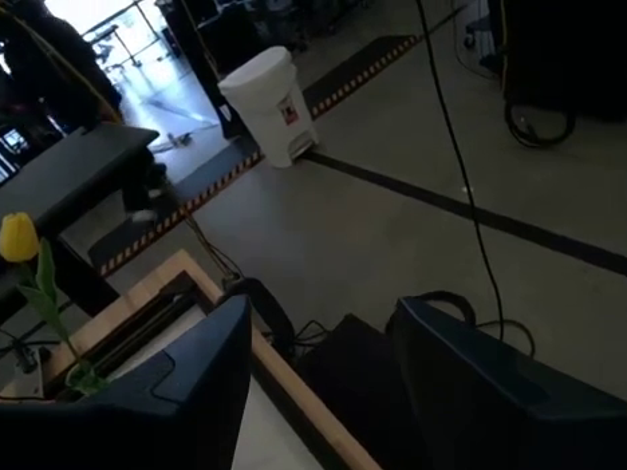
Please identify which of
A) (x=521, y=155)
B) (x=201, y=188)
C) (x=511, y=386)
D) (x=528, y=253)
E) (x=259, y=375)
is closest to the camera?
(x=511, y=386)

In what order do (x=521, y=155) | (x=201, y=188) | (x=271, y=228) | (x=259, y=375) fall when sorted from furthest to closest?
1. (x=201, y=188)
2. (x=271, y=228)
3. (x=521, y=155)
4. (x=259, y=375)

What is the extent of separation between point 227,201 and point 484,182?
1.470m

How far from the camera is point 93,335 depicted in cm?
76.8

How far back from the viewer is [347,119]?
2.849 meters

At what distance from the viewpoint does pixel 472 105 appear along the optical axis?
2.408 metres

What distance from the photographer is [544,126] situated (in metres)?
2.005

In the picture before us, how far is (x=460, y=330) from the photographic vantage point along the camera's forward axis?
0.088m

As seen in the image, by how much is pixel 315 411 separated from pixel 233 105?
2265mm

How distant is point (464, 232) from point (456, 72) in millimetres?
1427

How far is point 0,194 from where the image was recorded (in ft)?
3.968

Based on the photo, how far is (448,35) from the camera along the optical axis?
10.489ft

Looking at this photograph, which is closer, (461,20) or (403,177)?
(403,177)

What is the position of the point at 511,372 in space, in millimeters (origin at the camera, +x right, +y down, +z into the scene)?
(31, 21, 70)

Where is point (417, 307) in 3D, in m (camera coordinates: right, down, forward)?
(0.023, 0.016, 0.101)

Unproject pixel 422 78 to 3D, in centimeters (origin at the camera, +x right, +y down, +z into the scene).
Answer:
(69.1, -99.7, 285.7)

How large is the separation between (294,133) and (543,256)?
1567 millimetres

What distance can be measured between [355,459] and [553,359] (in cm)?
104.1

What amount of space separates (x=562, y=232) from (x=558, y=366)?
0.537 metres

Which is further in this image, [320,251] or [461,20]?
[461,20]

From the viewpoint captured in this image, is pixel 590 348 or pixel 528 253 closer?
pixel 590 348

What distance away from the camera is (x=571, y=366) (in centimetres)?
122.0

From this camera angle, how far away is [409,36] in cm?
348.7
